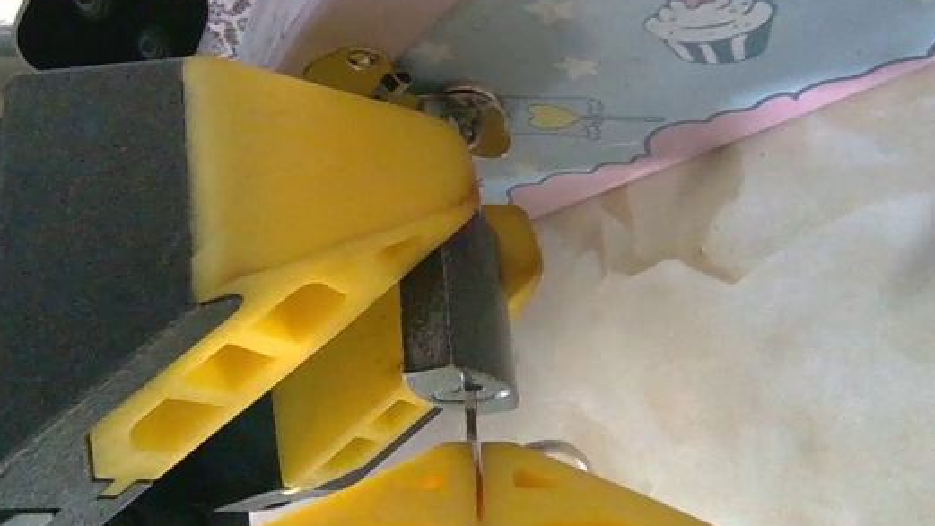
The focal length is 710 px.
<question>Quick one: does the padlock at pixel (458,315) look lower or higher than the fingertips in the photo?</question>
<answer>higher</answer>
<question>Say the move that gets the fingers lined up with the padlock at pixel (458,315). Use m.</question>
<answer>left 0.003 / up 0.016</answer>
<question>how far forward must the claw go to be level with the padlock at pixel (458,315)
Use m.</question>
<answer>0.015</answer>
